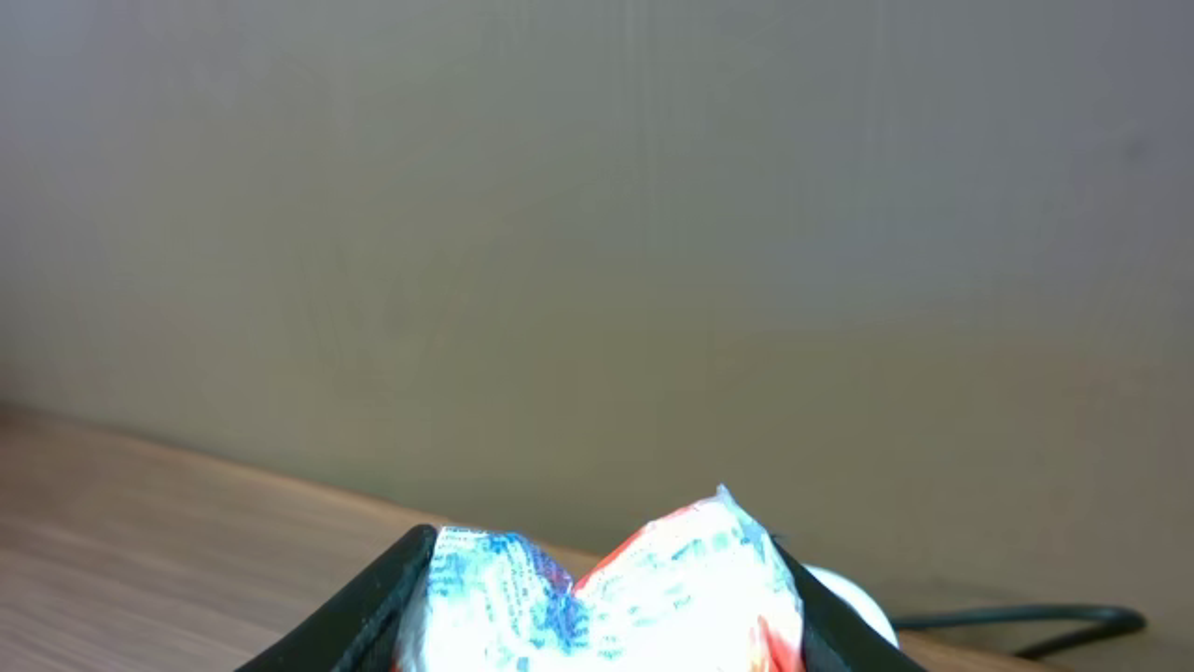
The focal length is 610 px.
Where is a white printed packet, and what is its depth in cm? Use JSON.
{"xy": [685, 603], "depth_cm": 7.3}
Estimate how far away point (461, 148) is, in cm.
28.2
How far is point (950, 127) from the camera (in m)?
0.202
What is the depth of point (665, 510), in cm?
32.3
